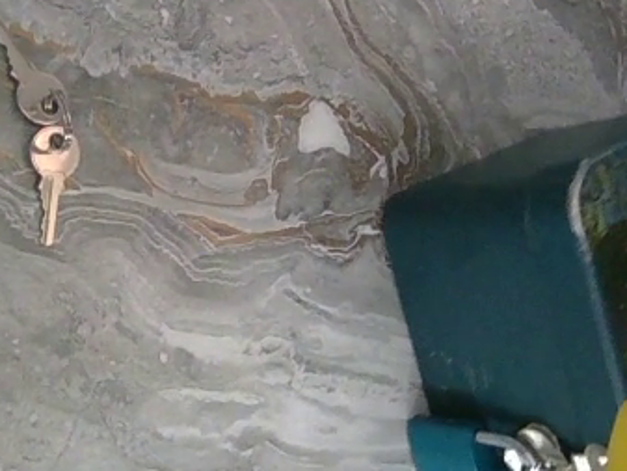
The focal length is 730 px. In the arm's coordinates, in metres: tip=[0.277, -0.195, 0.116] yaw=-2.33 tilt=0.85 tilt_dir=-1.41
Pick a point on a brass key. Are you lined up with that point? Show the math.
Brass key: at (53, 175)
Going straight down, the gripper lands at: (14, 379)
Offset right in the image ≈ 0.006 m
Offset up in the image ≈ 0.050 m
Image right, in the arm's axes = (cos(yaw), sin(yaw)) = (cos(-2.33), sin(-2.33)) = (-0.688, -0.725)
Image up, in the arm's axes = (-sin(yaw), cos(yaw)) = (0.725, -0.688)
Move = offset right × image right + offset up × image up = 0.006 × (-0.688, -0.725) + 0.050 × (0.725, -0.688) = (0.032, -0.039) m
Goal = tip + move = (0.277, -0.195) + (0.032, -0.039) = (0.309, -0.234) m
Length of the move = √(0.032² + (-0.039)²) = 0.050 m
Lined up (within 0.02 m)? 0.050 ≥ 0.02, so no
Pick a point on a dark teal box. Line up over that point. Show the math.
Dark teal box: at (516, 278)
Going straight down, the gripper lands at: (14, 379)
Offset right in the image ≈ 0.121 m
Offset up in the image ≈ 0.025 m
Image right, in the arm's axes = (cos(yaw), sin(yaw)) = (cos(-2.33), sin(-2.33)) = (-0.688, -0.725)
Image up, in the arm's axes = (-sin(yaw), cos(yaw)) = (0.725, -0.688)
Move = offset right × image right + offset up × image up = 0.121 × (-0.688, -0.725) + 0.025 × (0.725, -0.688) = (-0.065, -0.105) m
Goal = tip + move = (0.277, -0.195) + (-0.065, -0.105) = (0.212, -0.300) m
Length of the move = √((-0.065)² + (-0.105)²) = 0.123 m
Already lined up (within 0.02 m)? 0.123 ≥ 0.02, so no
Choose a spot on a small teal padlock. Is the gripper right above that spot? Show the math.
Small teal padlock: at (460, 451)
Going straight down, the gripper lands at: (14, 379)
Offset right in the image ≈ 0.132 m
Offset up in the image ≈ -0.027 m
Image right, in the arm's axes = (cos(yaw), sin(yaw)) = (cos(-2.33), sin(-2.33)) = (-0.688, -0.725)
Image up, in the arm's axes = (-sin(yaw), cos(yaw)) = (0.725, -0.688)
Move = offset right × image right + offset up × image up = 0.132 × (-0.688, -0.725) + (-0.027) × (0.725, -0.688) = (-0.110, -0.077) m
Goal = tip + move = (0.277, -0.195) + (-0.110, -0.077) = (0.167, -0.272) m
Length of the move = √((-0.110)² + (-0.077)²) = 0.134 m
Lined up (within 0.02 m)? 0.134 ≥ 0.02, so no
